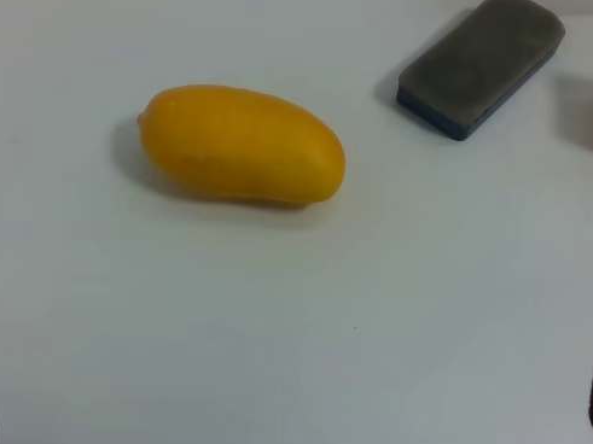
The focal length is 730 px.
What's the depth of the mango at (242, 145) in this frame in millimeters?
291 mm.
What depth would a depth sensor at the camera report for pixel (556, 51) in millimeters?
388 mm.
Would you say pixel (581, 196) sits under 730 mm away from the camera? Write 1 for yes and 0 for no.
1
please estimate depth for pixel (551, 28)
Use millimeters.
367 mm.
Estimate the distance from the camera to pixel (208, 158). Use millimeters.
293 mm.
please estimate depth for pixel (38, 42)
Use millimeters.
379 mm.
